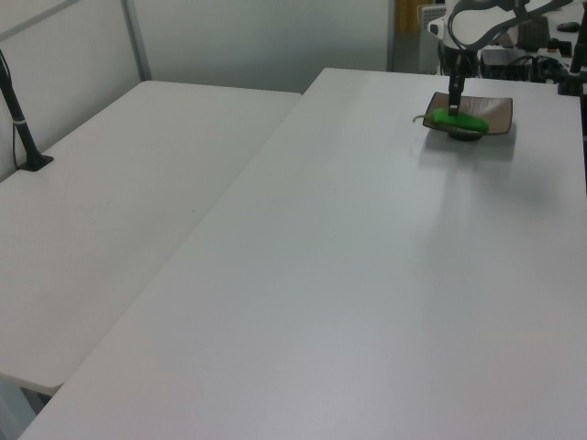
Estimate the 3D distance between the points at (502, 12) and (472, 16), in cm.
5.8
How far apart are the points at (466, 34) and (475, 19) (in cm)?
3.4
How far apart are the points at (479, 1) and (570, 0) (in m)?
0.171
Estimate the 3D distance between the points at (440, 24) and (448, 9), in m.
0.053
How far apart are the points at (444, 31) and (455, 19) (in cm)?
14.9
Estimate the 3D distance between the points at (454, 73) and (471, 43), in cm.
19.1
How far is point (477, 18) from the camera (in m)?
1.075
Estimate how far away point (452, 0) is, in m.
1.187
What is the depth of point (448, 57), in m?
1.286
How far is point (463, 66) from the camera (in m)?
1.285
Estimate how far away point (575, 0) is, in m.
0.967
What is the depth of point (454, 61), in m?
1.283
